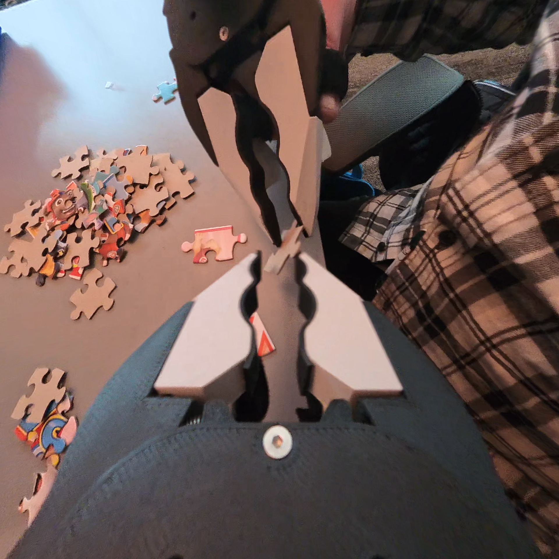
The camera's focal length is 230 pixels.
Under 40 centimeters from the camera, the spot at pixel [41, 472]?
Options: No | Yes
Yes
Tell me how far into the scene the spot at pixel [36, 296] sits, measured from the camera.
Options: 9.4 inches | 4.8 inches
9.4 inches
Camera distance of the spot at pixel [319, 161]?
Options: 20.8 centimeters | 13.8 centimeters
13.8 centimeters
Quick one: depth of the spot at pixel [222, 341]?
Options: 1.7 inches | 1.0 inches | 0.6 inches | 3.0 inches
3.0 inches
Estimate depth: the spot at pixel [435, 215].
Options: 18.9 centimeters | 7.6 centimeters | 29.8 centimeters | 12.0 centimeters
18.9 centimeters
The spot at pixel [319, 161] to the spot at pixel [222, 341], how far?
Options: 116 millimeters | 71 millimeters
116 millimeters
